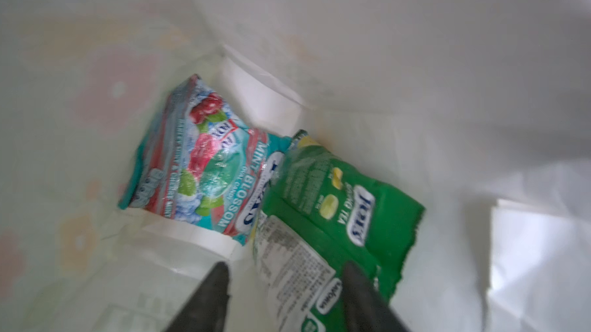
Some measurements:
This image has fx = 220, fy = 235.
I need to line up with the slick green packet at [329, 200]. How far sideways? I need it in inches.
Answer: 1.2 in right or so.
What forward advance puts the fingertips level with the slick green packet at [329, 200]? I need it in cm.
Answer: It's 4.8 cm.
